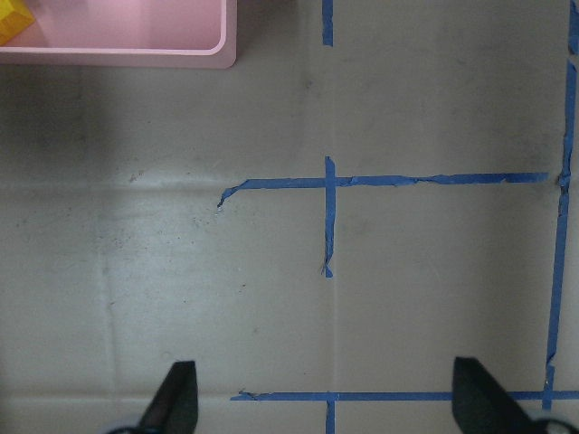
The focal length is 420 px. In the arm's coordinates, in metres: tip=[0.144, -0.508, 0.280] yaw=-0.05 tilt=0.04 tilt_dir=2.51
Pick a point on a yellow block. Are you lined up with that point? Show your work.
Yellow block: pixel (16, 17)
Spot straight below the gripper: (313, 250)
Gap right in the picture ≈ -0.273 m
Gap up in the picture ≈ 0.231 m
Picture right, in the arm's axes = (cos(yaw), sin(yaw)) = (cos(-0.05), sin(-0.05)) = (0.999, -0.050)
Picture up, in the arm's axes = (-sin(yaw), cos(yaw)) = (0.050, 0.999)
Move = gap right × picture right + gap up × picture up = -0.273 × (0.999, -0.050) + 0.231 × (0.050, 0.999) = (-0.261, 0.244) m
Target = tip + move = (0.144, -0.508) + (-0.261, 0.244) = (-0.117, -0.264) m
Length of the move = √((-0.261)² + 0.244²) = 0.357 m
Lined up (within 0.02 m)? 0.357 ≥ 0.02, so no
